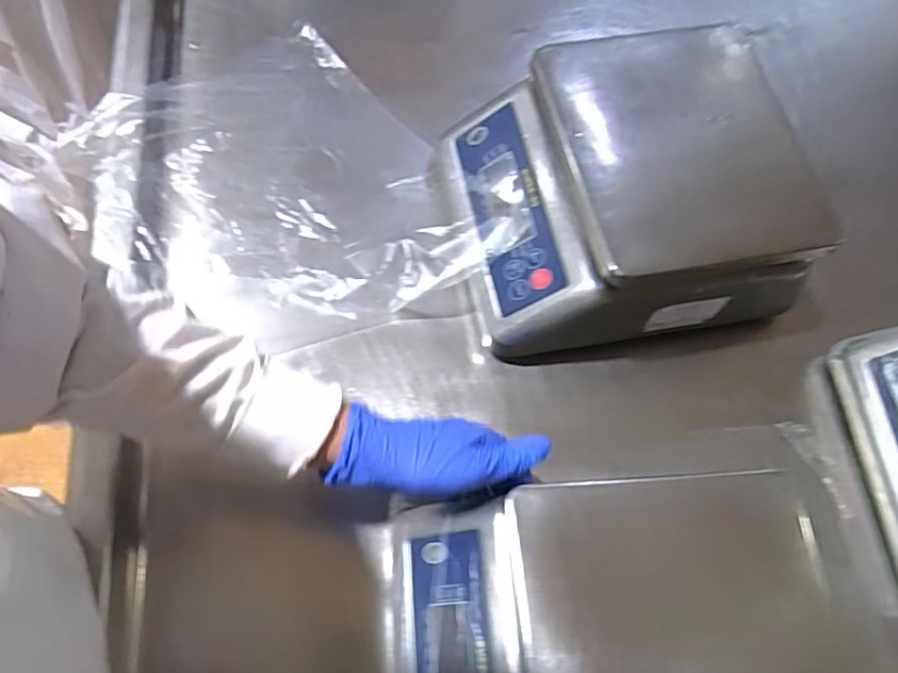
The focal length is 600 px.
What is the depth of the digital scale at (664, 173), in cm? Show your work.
Endpoints: (457, 217), (808, 156)
Real span ≈ 30.3 cm
Apparent span = √((808 - 457)² + (217 - 156)²) = 356 px
Distance from the camera = focal length × real span / apparent span = 600 × 30.3 / 356 = 51.1 cm
